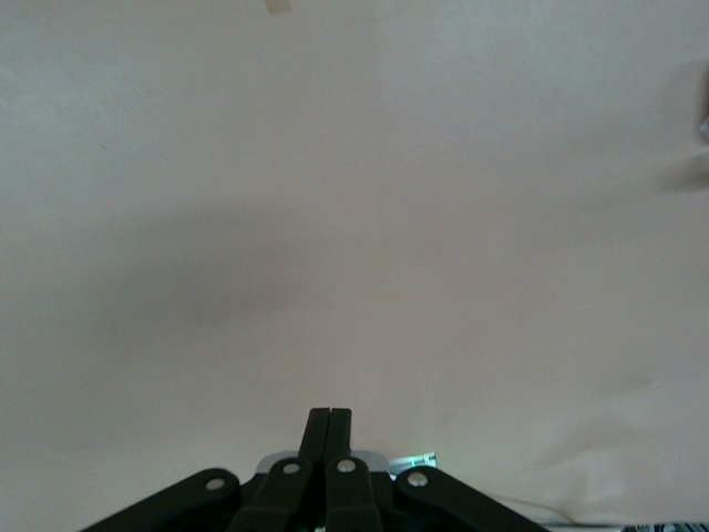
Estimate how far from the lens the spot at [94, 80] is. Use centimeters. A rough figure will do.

Somewhere near 46 cm.

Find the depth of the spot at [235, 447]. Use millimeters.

I'd say 642 mm.

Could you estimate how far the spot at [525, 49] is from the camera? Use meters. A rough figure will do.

Approximately 0.47 m.

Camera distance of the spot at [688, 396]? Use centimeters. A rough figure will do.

About 65 cm.

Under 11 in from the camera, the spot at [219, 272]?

no

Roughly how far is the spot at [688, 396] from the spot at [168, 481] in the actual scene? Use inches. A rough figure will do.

Around 32 in.

